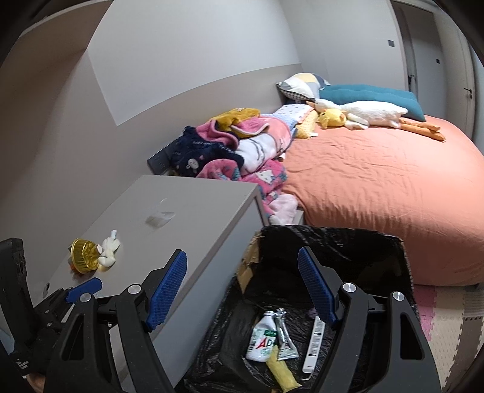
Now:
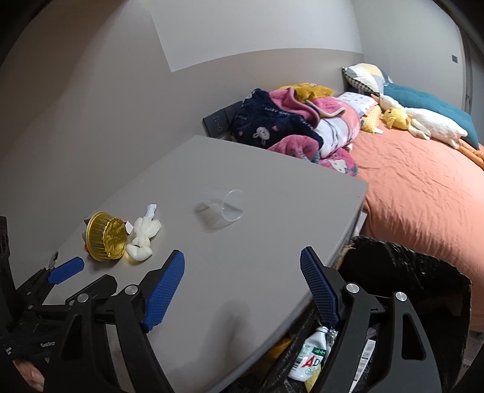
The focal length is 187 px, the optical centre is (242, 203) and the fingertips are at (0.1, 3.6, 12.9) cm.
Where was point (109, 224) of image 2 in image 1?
[86, 245]
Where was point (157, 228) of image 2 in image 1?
[117, 244]
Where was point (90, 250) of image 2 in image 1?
[75, 264]
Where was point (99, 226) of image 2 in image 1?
[79, 246]
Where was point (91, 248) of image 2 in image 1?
[75, 263]
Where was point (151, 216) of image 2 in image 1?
[113, 238]
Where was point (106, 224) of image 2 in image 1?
[84, 244]
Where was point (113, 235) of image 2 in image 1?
[89, 253]
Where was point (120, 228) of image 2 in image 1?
[94, 248]
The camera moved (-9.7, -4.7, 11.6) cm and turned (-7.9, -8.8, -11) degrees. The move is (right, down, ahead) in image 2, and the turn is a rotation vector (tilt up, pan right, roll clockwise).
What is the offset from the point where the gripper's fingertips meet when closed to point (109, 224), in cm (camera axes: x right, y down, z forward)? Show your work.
Same point in image 1: (86, 245)
Lens distortion: significant, but it mostly cancels in the depth
Corrected for the turn = (86, 245) rotated by (7.9, 8.8, 11) degrees = (129, 191)
Shift in y = 191 - 224 = -33 px
Pixels from centre = 191 - 203 = -12 px
Depth = (focal length · move down - pixels from centre · move ahead) / shift = (187 · (-4.7) - (-12) · 11.6) / (-33) = (-878.9 - (-139.2)) / (-33) = -739.7 / (-33) = 22.4 cm
Right of the camera ≈ -19.8 cm
Down from the camera ≈ 3.2 cm
From the fingertips = (right, down, depth) - fingertips = (-19.8, 3.2, 22.4) - (0.1, 3.6, 12.9) = (-19.9, -0.4, 9.5) cm
Between the fingers? no
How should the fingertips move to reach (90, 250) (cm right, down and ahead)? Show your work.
Same point in image 1: (75, 264)
Lens distortion: significant, but it mostly cancels in the depth
Corrected for the turn = (75, 264) rotated by (7.9, 8.8, 11) degrees = (119, 206)
Shift in y = 206 - 250 = -44 px
Pixels from centre = 206 - 203 = 3 px
Depth = (focal length · move down - pixels from centre · move ahead) / shift = (187 · (-4.7) - 3 · 11.6) / (-44) = (-878.9 - 34.8) / (-44) = -913.7 / (-44) = 20.8 cm
Right of the camera ≈ -23.4 cm
Down from the camera ≈ 7.2 cm
From the fingertips = (right, down, depth) - fingertips = (-23.4, 7.2, 20.8) - (0.1, 3.6, 12.9) = (-23.5, 3.6, 7.9) cm
Between the fingers? no
